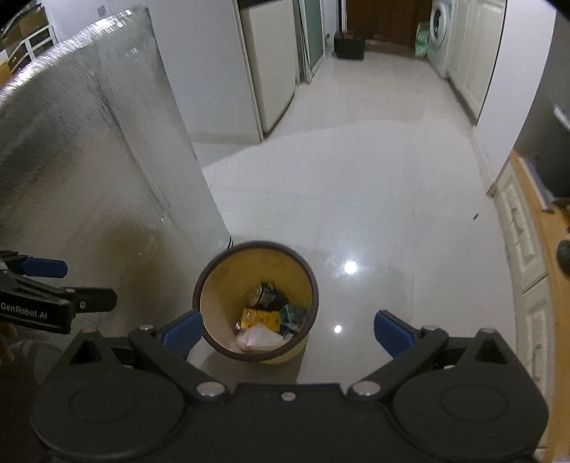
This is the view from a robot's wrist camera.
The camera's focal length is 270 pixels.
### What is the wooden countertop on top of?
It is on top of the pale cabinets on the right.

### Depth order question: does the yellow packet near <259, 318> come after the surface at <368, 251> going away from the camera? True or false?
False.

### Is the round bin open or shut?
Open

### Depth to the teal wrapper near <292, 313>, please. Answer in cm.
65.1 cm.

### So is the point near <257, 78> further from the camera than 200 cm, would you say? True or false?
False.

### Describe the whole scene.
A black gripper with blue-tipped fingers is above a glossy pale floor, near a round, dark-rimmed bin holding a few crumpled items. A tall silvery surface rises on the left, and pale cabinets with a wooden top line the right. Further back there are white doors or panels and what looks like a front-loading washing machine.

